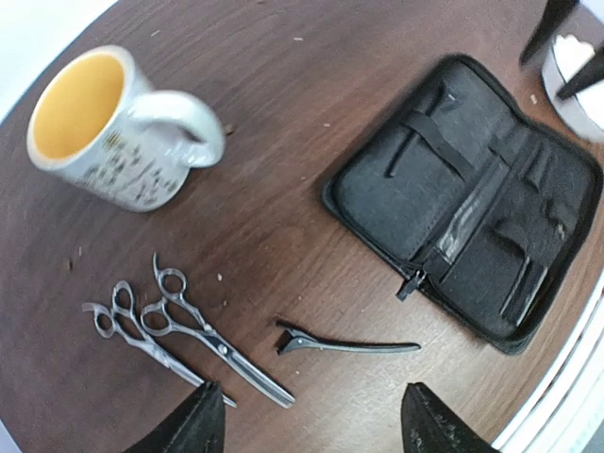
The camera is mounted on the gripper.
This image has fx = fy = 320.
From which side should air be blown at the mug to move it away from the photo's middle, right or left?
a: right
b: left
a
Suppose a hand presses on the camera-view left side of the mug and shoves it sideways; will the mug go away from the gripper or toward the gripper?
a: toward the gripper
b: away from the gripper
a
